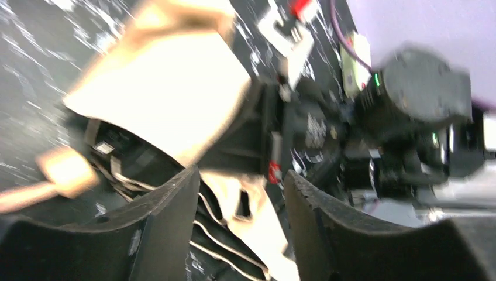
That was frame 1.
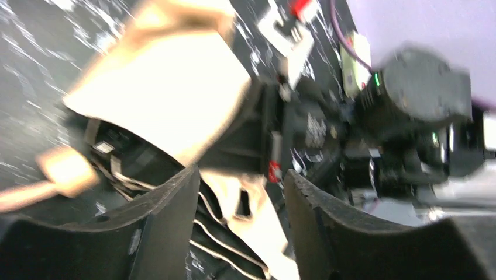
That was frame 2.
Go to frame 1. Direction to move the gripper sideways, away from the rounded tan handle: right.
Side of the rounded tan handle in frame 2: left.
